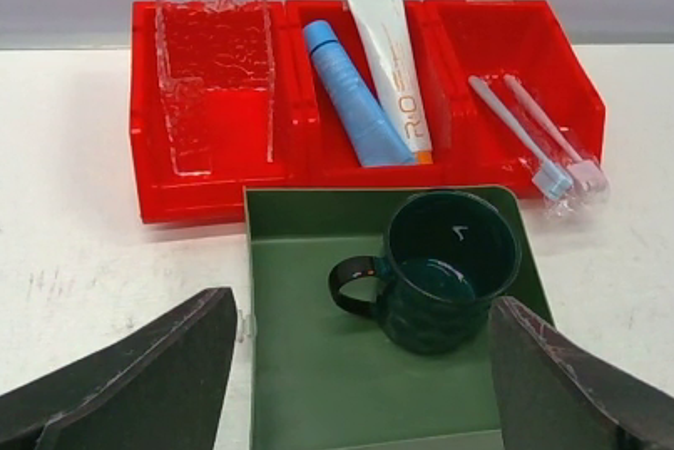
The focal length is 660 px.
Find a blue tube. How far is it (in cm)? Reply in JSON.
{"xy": [378, 146], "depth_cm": 52.7}
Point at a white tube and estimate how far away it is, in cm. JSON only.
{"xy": [375, 7], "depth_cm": 54.9}
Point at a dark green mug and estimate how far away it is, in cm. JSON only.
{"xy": [454, 255], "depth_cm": 48.2}
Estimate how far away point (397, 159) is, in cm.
52.2
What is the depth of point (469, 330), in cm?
43.5
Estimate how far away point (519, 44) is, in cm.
61.3
